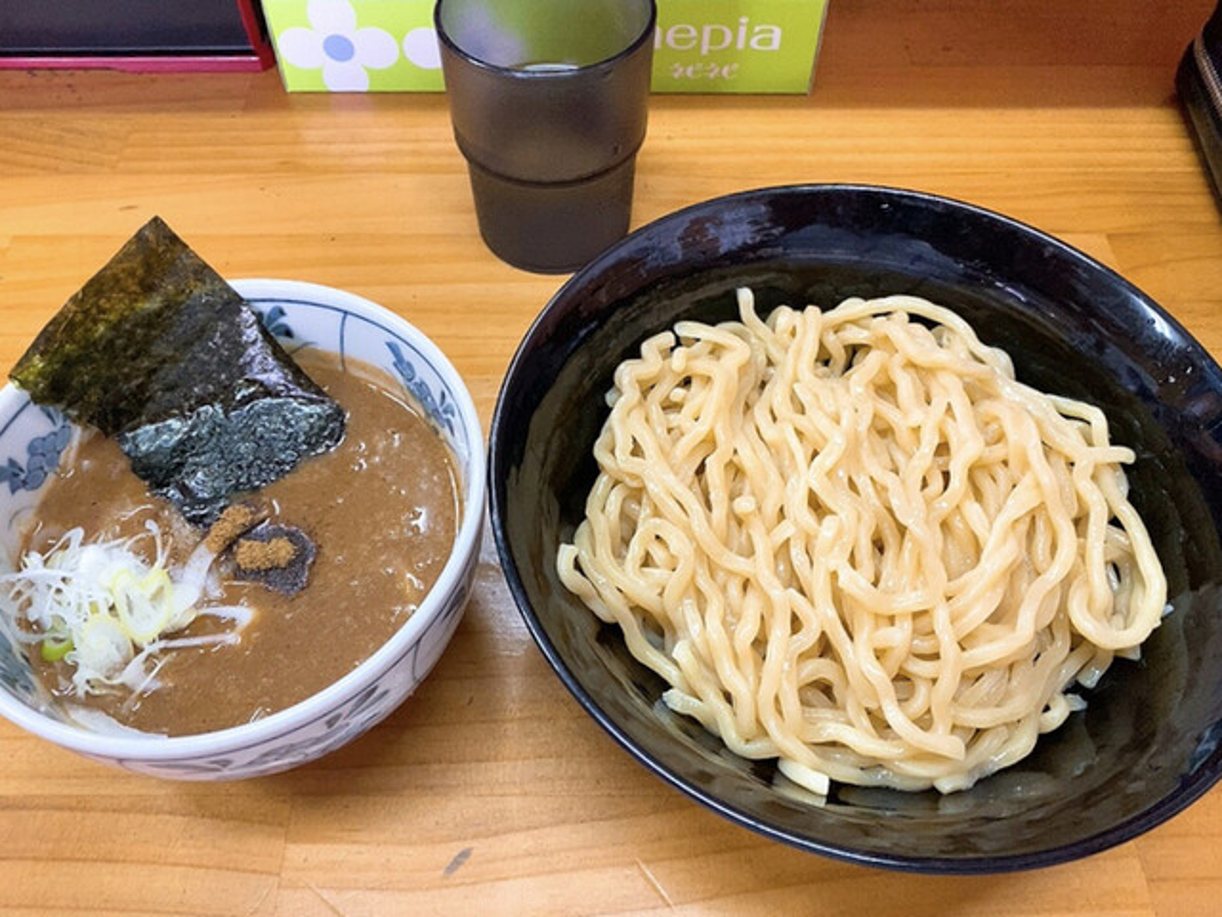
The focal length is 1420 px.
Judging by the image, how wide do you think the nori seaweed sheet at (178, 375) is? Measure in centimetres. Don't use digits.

six centimetres

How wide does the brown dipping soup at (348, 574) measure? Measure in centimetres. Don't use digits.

thirteen centimetres

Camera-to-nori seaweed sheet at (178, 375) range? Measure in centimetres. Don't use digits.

forty-four centimetres

